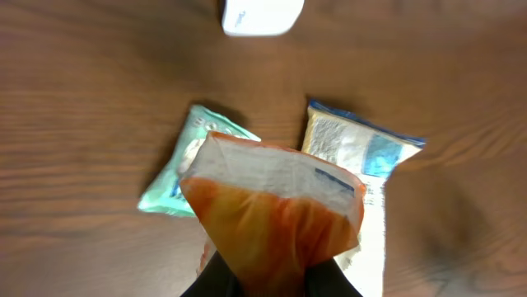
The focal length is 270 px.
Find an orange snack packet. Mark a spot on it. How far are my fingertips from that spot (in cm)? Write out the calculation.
Where the fingertips would meet: pixel (262, 243), depth ~ 9.5 cm
Orange snack packet: pixel (275, 200), depth ~ 7.0 cm
Ahead = object depth - fingertip depth = 7.0 - 9.5 = -2.5 cm
Right of the fingertips ~ 0.4 cm
Down from the fingertips ~ -2.0 cm
Distance = sqrt(ahead**2 + right**2 + down**2) = sqrt((-2.5)**2 + 0.4**2 + (-2.0)**2) = 3.2 cm
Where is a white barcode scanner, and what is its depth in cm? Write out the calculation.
Pixel: (255, 17)
Edge pixels: (222, 18), (296, 18)
Size in pixels = 296 - 222 = 74 px
Physical size ~ 8.0 cm
Distance = focal length * physical size / size in pixels = 270 * 8.0 / 74 = 29.2 cm
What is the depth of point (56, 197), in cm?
24.6
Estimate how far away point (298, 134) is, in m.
0.339
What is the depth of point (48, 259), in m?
0.241
